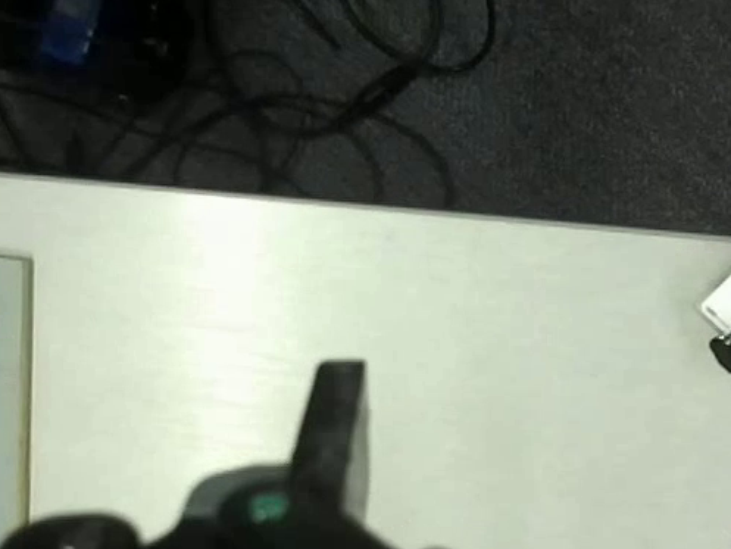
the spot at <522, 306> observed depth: 0.55 meters
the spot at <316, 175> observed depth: 1.38 meters
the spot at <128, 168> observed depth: 1.46 meters
